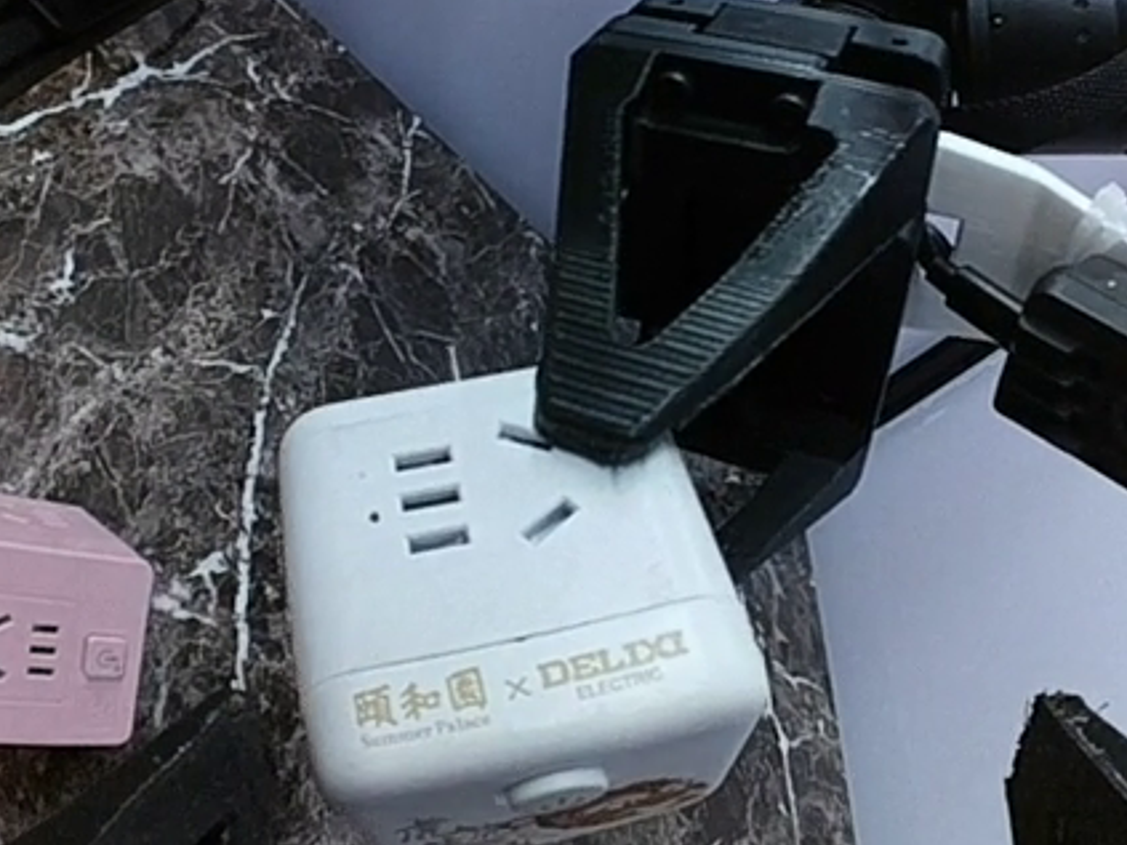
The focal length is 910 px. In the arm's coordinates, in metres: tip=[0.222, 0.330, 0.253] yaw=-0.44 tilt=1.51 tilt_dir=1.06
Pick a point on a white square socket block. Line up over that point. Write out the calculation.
White square socket block: at (528, 662)
Spot straight below the gripper: (595, 777)
Error right in the picture ≈ -0.012 m
Error up in the picture ≈ 0.010 m
Picture right, in the arm's axes = (cos(yaw), sin(yaw)) = (cos(-0.44), sin(-0.44)) = (0.905, -0.426)
Picture up, in the arm's axes = (-sin(yaw), cos(yaw)) = (0.426, 0.905)
Move = error right · picture right + error up · picture up = -0.012 · (0.905, -0.426) + 0.010 · (0.426, 0.905) = (-0.007, 0.014) m
Goal = tip + move = (0.222, 0.330) + (-0.007, 0.014) = (0.215, 0.344) m
Distance to move = √((-0.007)² + 0.014²) = 0.016 m
Lined up already (within 0.02 m)? 0.016 < 0.02, so yes
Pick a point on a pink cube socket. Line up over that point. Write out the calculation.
Pink cube socket: at (33, 595)
Spot straight below the gripper: (595, 777)
Error right in the picture ≈ -0.047 m
Error up in the picture ≈ 0.073 m
Picture right, in the arm's axes = (cos(yaw), sin(yaw)) = (cos(-0.44), sin(-0.44)) = (0.905, -0.426)
Picture up, in the arm's axes = (-sin(yaw), cos(yaw)) = (0.426, 0.905)
Move = error right · picture right + error up · picture up = -0.047 · (0.905, -0.426) + 0.073 · (0.426, 0.905) = (-0.011, 0.086) m
Goal = tip + move = (0.222, 0.330) + (-0.011, 0.086) = (0.211, 0.416) m
Distance to move = √((-0.011)² + 0.086²) = 0.087 m
Lined up already (within 0.02 m)? 0.087 ≥ 0.02, so no
